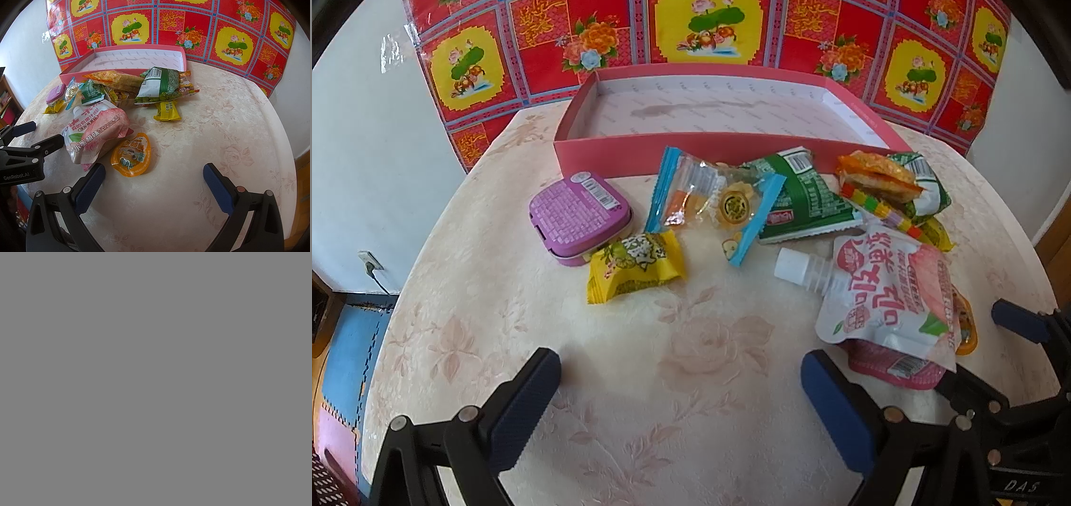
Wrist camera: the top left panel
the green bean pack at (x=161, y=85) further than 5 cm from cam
Yes
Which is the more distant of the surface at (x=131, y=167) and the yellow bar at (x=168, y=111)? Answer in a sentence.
The yellow bar at (x=168, y=111) is further away.
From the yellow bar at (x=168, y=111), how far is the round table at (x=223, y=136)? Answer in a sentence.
The distance is about 8 cm.
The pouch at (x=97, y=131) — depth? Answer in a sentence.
That's 10 cm.
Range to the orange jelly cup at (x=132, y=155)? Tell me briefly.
Looks like 10 cm.
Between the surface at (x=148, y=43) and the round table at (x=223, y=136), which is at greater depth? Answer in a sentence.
That's the surface at (x=148, y=43).
